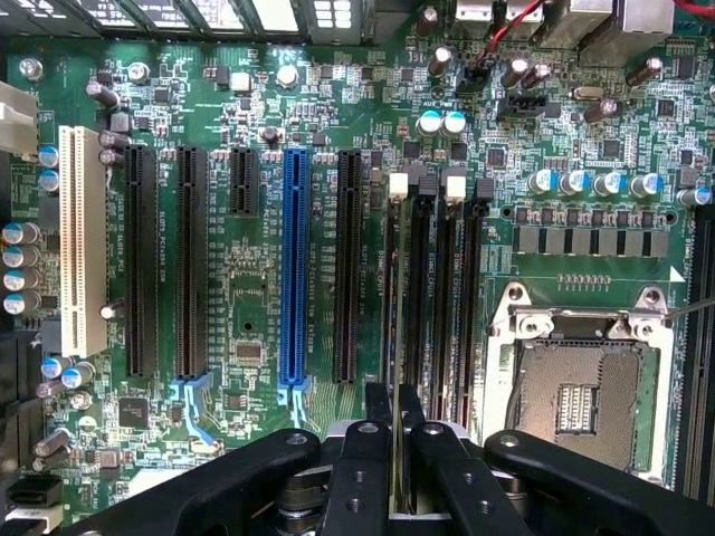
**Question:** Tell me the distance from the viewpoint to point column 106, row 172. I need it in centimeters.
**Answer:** 17.3 centimeters

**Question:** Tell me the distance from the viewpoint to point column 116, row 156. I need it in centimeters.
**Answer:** 16.4 centimeters

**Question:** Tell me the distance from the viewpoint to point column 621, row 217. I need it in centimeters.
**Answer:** 17.4 centimeters

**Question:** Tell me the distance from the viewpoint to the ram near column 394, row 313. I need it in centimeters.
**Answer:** 17.6 centimeters

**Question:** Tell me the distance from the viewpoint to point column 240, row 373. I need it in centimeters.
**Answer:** 18.0 centimeters

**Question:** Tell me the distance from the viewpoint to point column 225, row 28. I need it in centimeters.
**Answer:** 16.3 centimeters

